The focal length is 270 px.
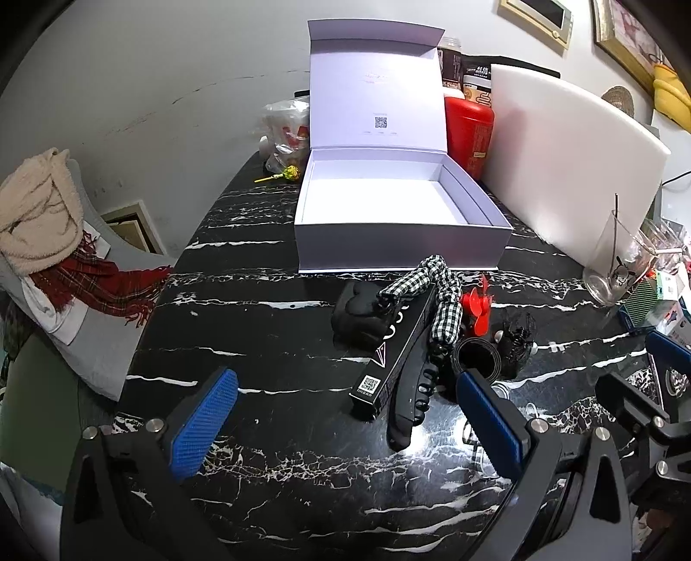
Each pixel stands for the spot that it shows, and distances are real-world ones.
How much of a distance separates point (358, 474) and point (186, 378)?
0.156 meters

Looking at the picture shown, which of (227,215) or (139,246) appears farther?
(139,246)

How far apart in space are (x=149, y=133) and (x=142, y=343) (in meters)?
0.664

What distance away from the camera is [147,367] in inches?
7.51

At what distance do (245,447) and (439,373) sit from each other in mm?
154

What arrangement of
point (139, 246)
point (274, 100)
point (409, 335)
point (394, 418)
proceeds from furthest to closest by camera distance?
point (139, 246), point (274, 100), point (409, 335), point (394, 418)

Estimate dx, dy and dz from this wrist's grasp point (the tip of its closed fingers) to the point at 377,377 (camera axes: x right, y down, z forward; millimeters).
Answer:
(22, 20, 34)

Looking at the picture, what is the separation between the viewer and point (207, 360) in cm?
20.1

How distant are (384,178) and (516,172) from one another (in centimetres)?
22.5

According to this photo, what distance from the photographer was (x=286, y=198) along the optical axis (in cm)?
37.9

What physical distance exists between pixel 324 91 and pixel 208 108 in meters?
0.363

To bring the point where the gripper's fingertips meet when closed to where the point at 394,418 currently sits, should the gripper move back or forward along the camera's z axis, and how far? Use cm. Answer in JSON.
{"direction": "forward", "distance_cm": 2.8}

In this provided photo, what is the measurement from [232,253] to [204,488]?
24.9 centimetres

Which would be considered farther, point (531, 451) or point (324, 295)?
point (324, 295)

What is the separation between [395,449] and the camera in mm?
156

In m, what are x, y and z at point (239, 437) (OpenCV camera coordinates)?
(-0.076, 0.104, 0.159)

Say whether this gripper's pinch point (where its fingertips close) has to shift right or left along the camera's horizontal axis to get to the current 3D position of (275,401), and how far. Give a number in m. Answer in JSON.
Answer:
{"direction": "left", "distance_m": 0.050}

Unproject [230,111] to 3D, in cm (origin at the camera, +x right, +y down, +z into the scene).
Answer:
(-27.8, -44.1, 49.4)

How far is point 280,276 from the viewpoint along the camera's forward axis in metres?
0.267

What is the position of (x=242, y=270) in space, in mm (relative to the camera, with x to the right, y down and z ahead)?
(-111, -23, 272)

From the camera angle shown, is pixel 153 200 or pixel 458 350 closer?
pixel 458 350

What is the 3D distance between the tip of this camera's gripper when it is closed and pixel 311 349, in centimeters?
8.5

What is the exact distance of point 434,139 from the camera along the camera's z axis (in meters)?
0.365

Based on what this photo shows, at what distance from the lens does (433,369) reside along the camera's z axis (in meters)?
0.179

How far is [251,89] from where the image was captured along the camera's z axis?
1.504 ft

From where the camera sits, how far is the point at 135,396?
0.556 ft

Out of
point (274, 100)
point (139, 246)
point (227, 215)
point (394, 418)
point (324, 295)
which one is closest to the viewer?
point (394, 418)
